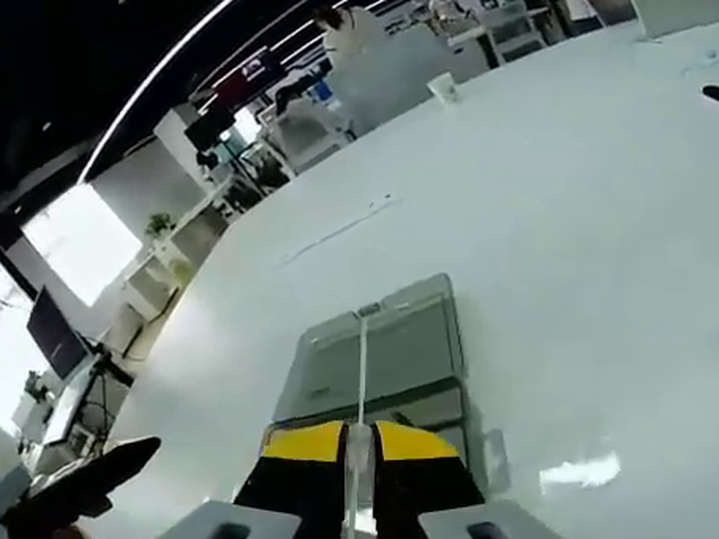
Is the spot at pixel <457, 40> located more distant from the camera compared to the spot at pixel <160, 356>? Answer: yes
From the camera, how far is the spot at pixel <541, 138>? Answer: 0.415 meters
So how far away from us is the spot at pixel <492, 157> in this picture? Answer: 0.459 meters
